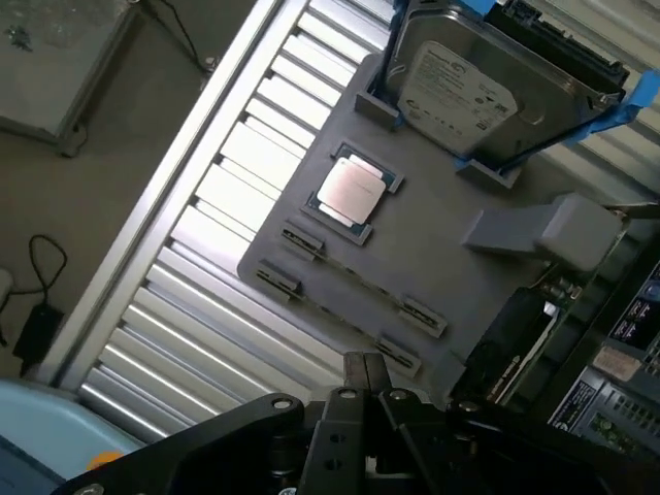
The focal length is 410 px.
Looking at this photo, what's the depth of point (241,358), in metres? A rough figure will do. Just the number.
0.34
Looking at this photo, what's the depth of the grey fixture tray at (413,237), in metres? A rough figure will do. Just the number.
0.32
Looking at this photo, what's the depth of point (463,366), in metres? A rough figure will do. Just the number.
0.29
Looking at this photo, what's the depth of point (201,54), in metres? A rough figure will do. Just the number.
1.17
